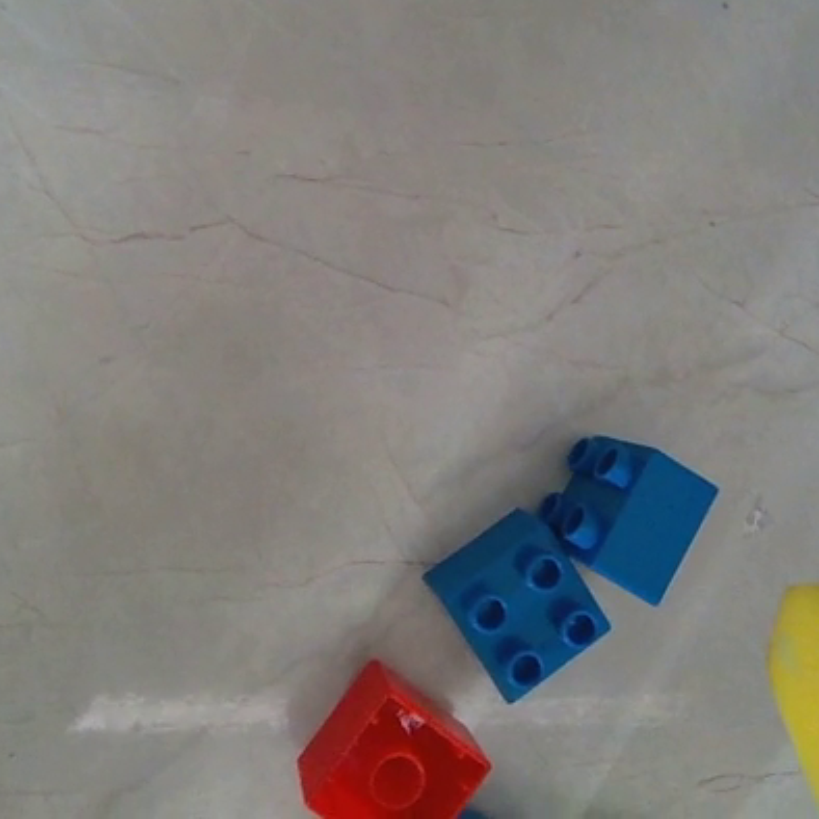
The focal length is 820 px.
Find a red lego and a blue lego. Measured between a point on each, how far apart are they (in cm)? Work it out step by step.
Red lego: pixel (387, 757), depth: about 18.1 cm
Blue lego: pixel (512, 591), depth: about 19.2 cm
Offset across the image: about 4.5 cm
Depth offset = 19.2 - 18.1 = 1.1 cm
Distance = sqrt(offset across the image^2 + depth offset^2) = sqrt(4.5^2 + 1.1^2) = 4.6 cm
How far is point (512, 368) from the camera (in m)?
0.21
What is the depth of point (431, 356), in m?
0.21
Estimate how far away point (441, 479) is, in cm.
21.0
